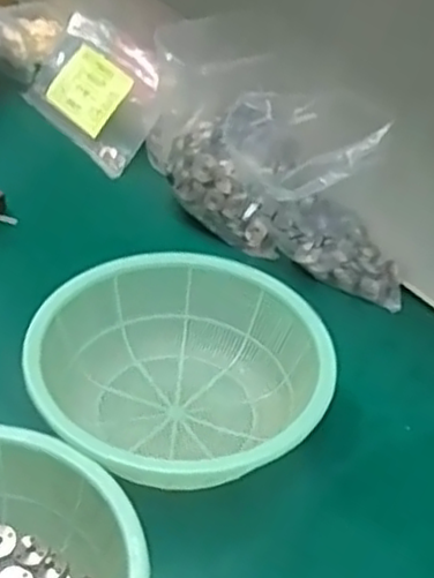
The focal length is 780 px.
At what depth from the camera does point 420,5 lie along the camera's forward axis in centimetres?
54.0

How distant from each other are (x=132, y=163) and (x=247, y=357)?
0.266m

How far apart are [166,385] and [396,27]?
0.286m

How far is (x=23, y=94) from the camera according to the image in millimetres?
837

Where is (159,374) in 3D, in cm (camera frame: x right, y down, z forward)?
(-4.1, 6.1, 54.9)

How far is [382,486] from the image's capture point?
48.7 cm

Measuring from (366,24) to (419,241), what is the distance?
160 mm

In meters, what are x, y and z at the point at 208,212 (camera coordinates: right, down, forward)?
(-0.008, -0.061, 0.652)

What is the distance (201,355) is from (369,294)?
0.489 ft

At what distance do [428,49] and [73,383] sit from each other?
328mm

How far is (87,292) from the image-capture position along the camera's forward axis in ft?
1.795

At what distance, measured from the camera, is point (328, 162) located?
53.2 centimetres

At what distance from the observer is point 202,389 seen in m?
0.543

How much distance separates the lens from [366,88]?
1.896 feet

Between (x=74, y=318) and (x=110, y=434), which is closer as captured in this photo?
(x=110, y=434)

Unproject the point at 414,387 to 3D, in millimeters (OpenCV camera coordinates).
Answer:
(140, 71, 557)

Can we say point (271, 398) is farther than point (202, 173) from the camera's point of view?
No

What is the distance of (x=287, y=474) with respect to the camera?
49.1cm

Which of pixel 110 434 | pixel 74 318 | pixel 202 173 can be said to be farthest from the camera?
pixel 202 173

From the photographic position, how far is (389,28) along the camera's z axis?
55.0cm

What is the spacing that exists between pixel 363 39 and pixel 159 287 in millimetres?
221

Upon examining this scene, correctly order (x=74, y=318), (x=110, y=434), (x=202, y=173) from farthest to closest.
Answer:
(x=202, y=173) → (x=74, y=318) → (x=110, y=434)
